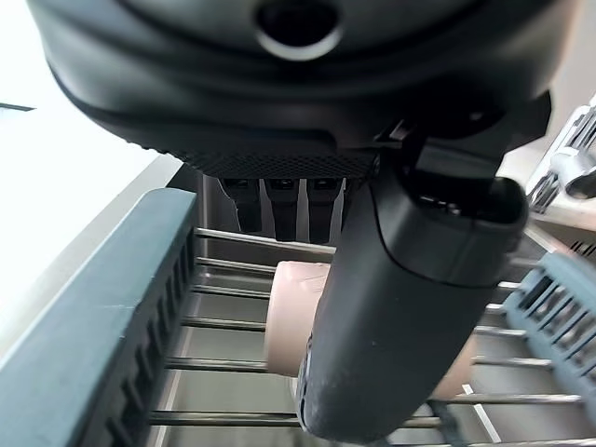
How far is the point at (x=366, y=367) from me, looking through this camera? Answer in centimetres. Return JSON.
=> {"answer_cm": 8.0}
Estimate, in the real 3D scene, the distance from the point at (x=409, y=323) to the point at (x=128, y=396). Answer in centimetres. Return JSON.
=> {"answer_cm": 9.2}
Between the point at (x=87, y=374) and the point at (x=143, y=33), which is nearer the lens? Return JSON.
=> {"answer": "point at (x=143, y=33)"}
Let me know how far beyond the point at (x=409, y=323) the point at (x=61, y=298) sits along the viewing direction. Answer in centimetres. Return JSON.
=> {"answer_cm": 2.2}
